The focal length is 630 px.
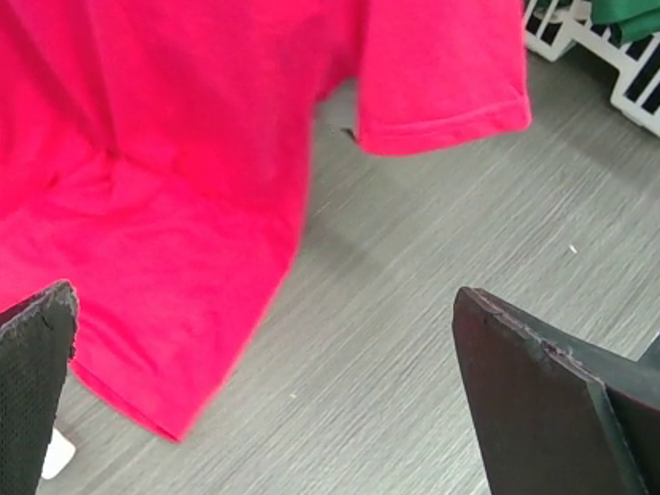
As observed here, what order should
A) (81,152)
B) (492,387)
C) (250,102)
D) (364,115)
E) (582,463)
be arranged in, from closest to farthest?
(582,463), (492,387), (364,115), (250,102), (81,152)

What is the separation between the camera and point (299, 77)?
38.0 centimetres

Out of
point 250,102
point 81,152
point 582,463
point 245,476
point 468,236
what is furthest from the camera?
point 468,236

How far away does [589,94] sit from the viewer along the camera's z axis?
26.26 inches

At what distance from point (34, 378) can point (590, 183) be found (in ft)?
1.94

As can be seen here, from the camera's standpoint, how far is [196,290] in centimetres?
53.3

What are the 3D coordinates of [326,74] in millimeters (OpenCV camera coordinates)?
(-2, -105, 373)

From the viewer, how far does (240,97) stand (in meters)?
0.41

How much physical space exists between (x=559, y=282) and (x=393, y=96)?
0.30 m

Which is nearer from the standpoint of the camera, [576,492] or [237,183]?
[576,492]

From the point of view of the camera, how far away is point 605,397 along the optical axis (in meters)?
0.09

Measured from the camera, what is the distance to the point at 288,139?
16.83 inches

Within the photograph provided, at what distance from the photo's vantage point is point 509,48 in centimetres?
34.4

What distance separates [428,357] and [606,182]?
257 mm

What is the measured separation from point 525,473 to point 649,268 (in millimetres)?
527

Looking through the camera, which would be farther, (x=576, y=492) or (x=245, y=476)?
(x=245, y=476)

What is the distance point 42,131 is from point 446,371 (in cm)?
38.9

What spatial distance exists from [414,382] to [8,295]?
348 mm

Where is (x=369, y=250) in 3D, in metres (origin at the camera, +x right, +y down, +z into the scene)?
(0.035, 0.002, 0.569)

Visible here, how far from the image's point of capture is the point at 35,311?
121mm

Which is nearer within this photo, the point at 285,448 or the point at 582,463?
the point at 582,463

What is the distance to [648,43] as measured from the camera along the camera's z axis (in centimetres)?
56.6

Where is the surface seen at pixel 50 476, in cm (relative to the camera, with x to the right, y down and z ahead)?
(-20.5, 16.8, 45.0)
